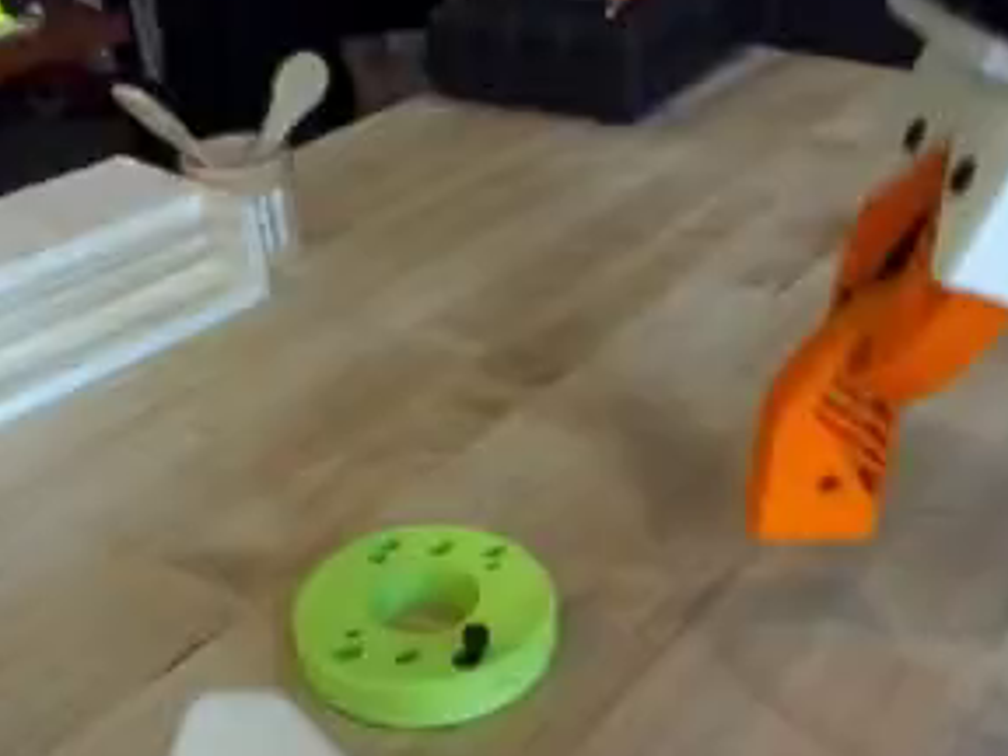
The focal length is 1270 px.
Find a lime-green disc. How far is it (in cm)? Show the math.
Pixel: (425, 617)
Edges: (292, 626), (554, 626)
Size in pixels = 554 - 292 = 262 px
Physical size ≈ 8.8 cm
Distance from the camera = focal length · physical size / size in pixels = 1270 · 8.8 / 262 = 42.7 cm
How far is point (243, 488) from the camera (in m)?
0.527
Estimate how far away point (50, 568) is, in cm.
48.8
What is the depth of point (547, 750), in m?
0.404
